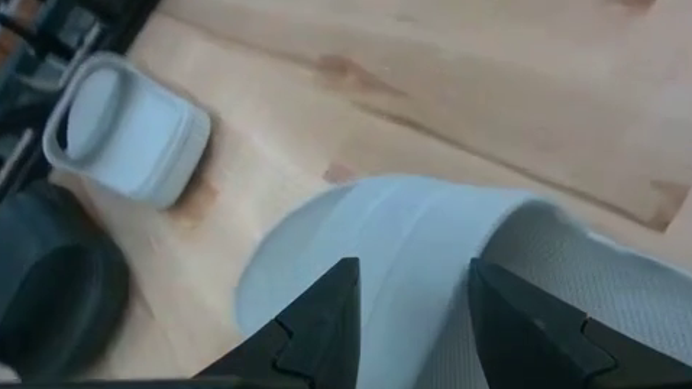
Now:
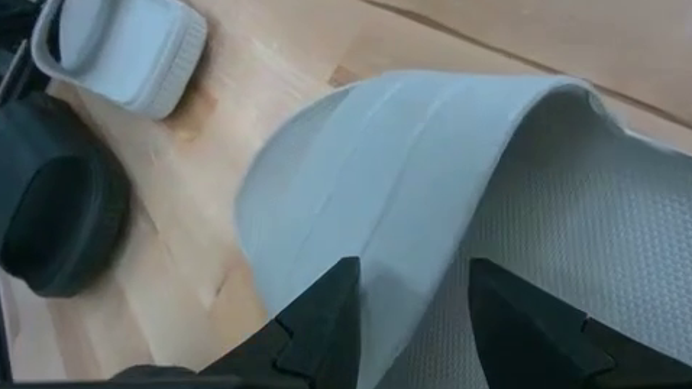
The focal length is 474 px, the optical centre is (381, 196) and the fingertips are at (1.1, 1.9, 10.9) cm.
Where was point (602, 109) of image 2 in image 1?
[567, 219]
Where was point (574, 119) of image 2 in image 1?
[542, 227]
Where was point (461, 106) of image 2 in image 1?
[446, 209]
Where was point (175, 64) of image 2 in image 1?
[181, 158]
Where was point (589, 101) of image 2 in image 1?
[555, 214]
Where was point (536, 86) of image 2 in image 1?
[510, 198]
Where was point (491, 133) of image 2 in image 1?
[472, 235]
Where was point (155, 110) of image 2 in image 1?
[159, 200]
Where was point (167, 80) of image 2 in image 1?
[172, 172]
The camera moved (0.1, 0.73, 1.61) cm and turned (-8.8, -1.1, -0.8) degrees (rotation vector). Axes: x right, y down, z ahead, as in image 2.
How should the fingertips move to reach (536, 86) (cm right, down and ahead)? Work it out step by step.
Same point in image 1: (510, 198)
Lens distortion: small
Without the rotation = (510, 198) rotated by (8.8, 1.1, 0.8) degrees = (522, 126)
Disparity in y = 126 - 86 = 40 px
Pixels from centre = 126 - 196 = -70 px
Depth = (focal length * move down - pixels from centre * move ahead) / disparity = (474 * 0.73 - (-70) * 1.61) / 40 = (346.02 - (-112.7)) / 40 = 458.72 / 40 = 11.5 cm
Right of the camera = (x - centre x) * depth / focal length = (536 - 381) * 11.5 / 474 = 3.8 cm
Down from the camera = (y - centre y) * depth / focal length = (86 - 196) * 11.5 / 474 = -2.7 cm
Offset = (right, down, depth) - fingertips = (3.8, -2.7, 11.5) - (1.1, 1.9, 10.9) = (2.7, -4.6, 0.6) cm
Between the fingers? no
